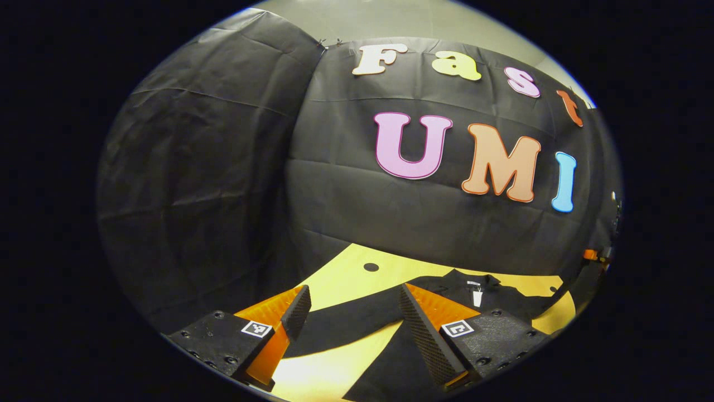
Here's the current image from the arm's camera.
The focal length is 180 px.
> how far is it pixel [483, 209] to the black garment at [480, 298]
Tell me briefly.
approx 14.5 inches
> Is the yellow table at [357, 268] out past 8.5 inches from the camera? (yes/no)
Yes
> Is the black garment at [480, 298] located more distant from the camera compared to pixel [440, 123]? (yes/no)
No
> Farther one, the black cloth wall at [390, 218] or pixel [452, 216]? Tell me briefly.
The black cloth wall at [390, 218], I'd say.
> Pixel [329, 235] is less than 10 inches from camera, true? (yes/no)
No
> For my depth test, please say which of pixel [483, 209] and pixel [374, 238] is the farther object. Answer in a sentence.
Pixel [374, 238] is further.
> What distance is pixel [456, 103] from the camera at? Tell me briefly.
Looks like 20.1 inches.
